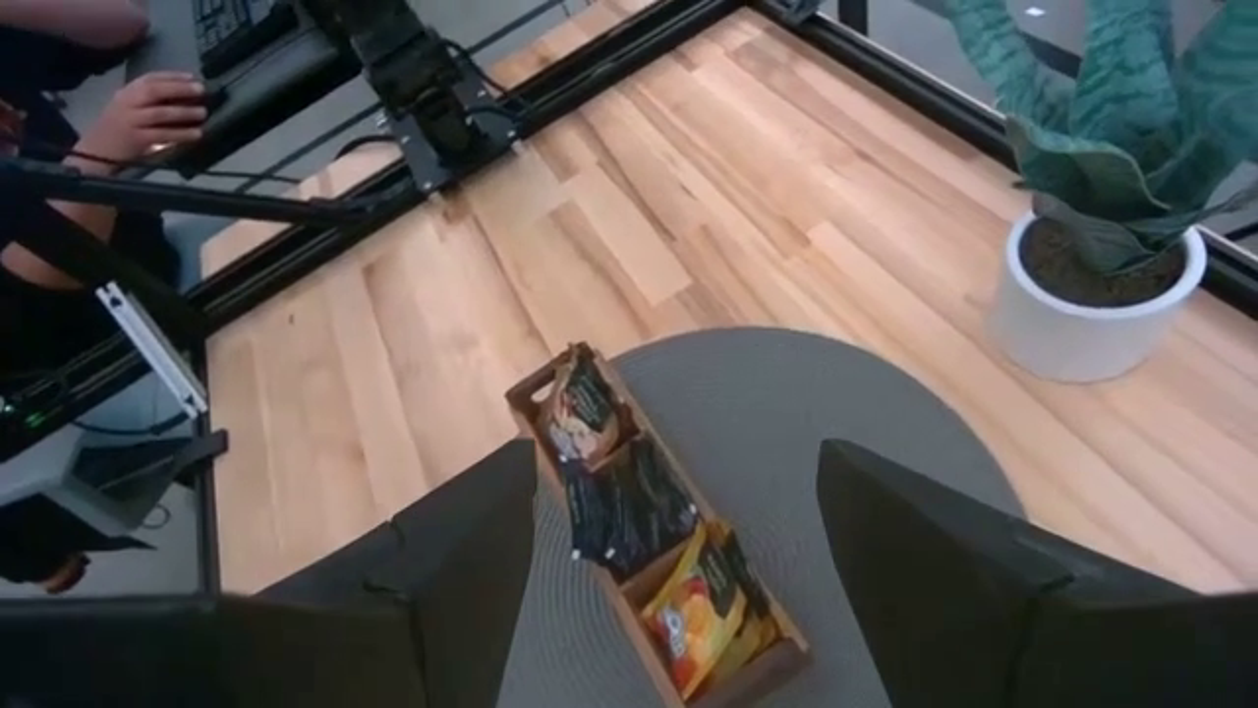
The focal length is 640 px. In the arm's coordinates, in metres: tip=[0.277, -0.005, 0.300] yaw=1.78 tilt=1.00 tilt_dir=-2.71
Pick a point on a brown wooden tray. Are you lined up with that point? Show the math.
Brown wooden tray: at (779, 661)
Spot straight below the gripper: (824, 692)
Offset right in the picture ≈ -0.017 m
Offset up in the picture ≈ 0.009 m
Picture right, in the arm's axes = (cos(yaw), sin(yaw)) = (cos(1.78), sin(1.78)) = (-0.208, 0.978)
Picture up, in the arm's axes = (-sin(yaw), cos(yaw)) = (-0.978, -0.208)
Move = offset right * picture right + offset up * picture up = -0.017 * (-0.208, 0.978) + 0.009 * (-0.978, -0.208) = (-0.005, -0.018) m
Goal = tip + move = (0.277, -0.005) + (-0.005, -0.018) = (0.272, -0.023) m
Length of the move = sqrt((-0.005)^2 + (-0.018)^2) = 0.019 m
Lined up (within 0.02 m)? 0.019 < 0.02, so yes
